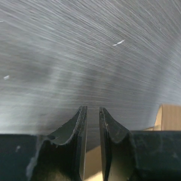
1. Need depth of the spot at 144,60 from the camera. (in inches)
About 11.0 inches.
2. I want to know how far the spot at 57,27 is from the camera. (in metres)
Approximately 0.164 metres.
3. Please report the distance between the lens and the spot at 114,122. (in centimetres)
9.9 centimetres.
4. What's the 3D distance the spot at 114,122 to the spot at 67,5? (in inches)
I get 5.4 inches.
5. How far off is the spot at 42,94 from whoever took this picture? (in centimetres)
18.1 centimetres from the camera.
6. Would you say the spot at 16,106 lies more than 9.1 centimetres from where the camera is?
yes
